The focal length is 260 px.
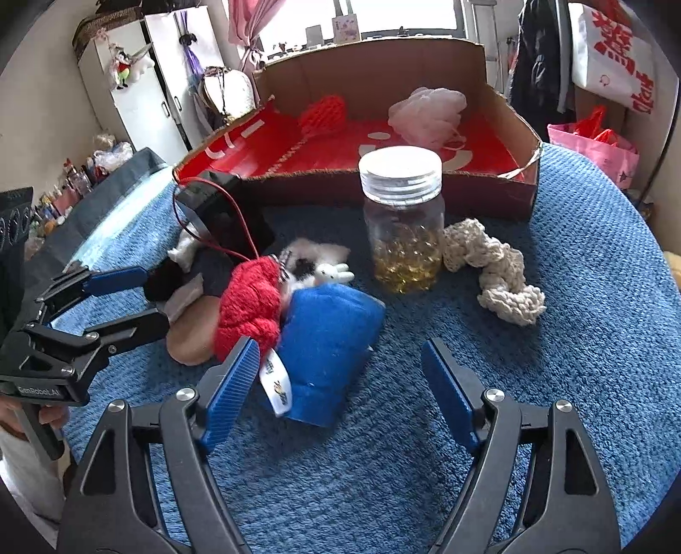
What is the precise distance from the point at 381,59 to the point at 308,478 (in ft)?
1.52

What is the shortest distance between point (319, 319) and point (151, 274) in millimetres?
156

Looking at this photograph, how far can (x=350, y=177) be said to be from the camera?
0.18 meters

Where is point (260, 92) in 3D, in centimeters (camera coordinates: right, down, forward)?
(-13.2, -30.8, 35.9)

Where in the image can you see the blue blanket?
(596, 298)

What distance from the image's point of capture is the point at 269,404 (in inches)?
4.66

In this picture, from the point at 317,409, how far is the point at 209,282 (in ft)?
0.46

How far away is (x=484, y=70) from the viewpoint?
0.23 m

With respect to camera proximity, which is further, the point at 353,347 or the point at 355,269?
the point at 355,269

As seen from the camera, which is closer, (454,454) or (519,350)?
(454,454)

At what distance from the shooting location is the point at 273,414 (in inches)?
4.70

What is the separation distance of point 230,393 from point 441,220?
12.7 centimetres

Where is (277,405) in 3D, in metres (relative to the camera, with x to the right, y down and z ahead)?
(-0.027, 0.058, 0.104)

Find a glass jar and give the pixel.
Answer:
(402,222)

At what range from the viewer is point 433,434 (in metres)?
0.10

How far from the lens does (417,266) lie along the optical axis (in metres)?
0.14

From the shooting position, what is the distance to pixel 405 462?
0.305 ft

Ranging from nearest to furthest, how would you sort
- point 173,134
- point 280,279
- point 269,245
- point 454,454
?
1. point 454,454
2. point 280,279
3. point 269,245
4. point 173,134

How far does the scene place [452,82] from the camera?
11.23 inches
